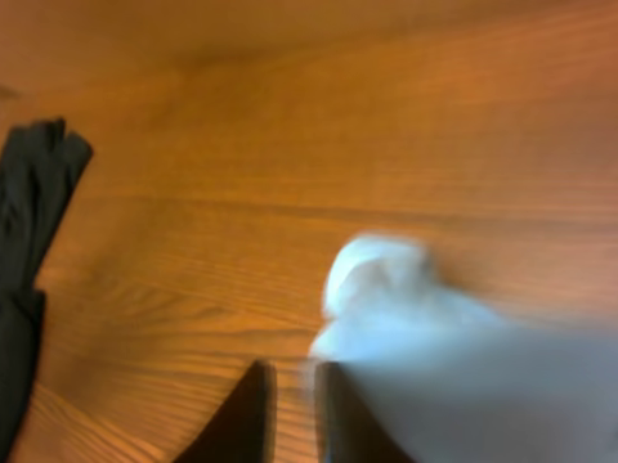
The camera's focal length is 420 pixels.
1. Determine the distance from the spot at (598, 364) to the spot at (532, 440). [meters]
The distance of the spot at (598, 364) from the spot at (532, 440) is about 0.050 m.
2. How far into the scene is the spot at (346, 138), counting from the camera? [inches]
The spot at (346, 138) is at a depth of 13.0 in.
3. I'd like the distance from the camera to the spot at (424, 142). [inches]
The spot at (424, 142) lies at roughly 11.7 in from the camera.
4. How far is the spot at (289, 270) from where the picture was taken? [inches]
The spot at (289, 270) is at a depth of 12.5 in.
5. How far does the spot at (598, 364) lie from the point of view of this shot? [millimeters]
Looking through the camera, the spot at (598, 364) is about 210 mm away.
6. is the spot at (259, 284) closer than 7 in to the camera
No.
